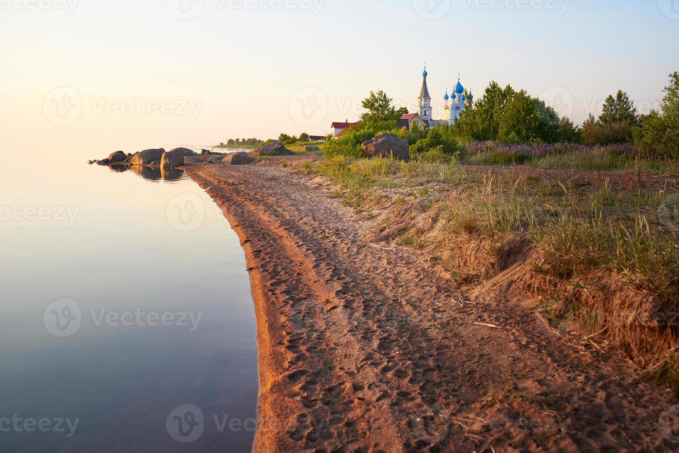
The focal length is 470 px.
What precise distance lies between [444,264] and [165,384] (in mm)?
4027

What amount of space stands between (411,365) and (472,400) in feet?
2.47

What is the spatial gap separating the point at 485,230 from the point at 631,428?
11.6 ft

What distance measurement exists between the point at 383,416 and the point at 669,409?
1.99 m

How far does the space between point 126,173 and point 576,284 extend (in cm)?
3535

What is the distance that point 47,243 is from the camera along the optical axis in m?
11.0

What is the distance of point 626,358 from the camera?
3910mm

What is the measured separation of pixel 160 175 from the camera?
32.6 m

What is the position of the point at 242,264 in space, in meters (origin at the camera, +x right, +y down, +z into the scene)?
(-1.88, 0.73, 8.98)

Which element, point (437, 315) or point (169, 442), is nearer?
point (169, 442)

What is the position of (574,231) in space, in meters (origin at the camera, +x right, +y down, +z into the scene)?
(2.57, 0.06, 5.09)

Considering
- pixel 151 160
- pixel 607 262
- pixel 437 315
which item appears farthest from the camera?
pixel 151 160

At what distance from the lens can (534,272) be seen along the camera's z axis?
518cm

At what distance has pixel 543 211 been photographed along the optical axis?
6859 millimetres

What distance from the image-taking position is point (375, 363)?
14.4ft

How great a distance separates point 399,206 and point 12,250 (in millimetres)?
8591

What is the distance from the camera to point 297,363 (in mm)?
4609

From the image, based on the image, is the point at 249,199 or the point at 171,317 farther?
the point at 249,199

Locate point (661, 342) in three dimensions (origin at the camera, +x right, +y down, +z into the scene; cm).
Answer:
(259, 93, 373)

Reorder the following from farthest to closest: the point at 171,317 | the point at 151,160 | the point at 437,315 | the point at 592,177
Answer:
the point at 151,160, the point at 592,177, the point at 171,317, the point at 437,315

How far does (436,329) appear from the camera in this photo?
5.00 metres

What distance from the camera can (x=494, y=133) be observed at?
32000mm

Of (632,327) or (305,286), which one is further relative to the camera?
(305,286)
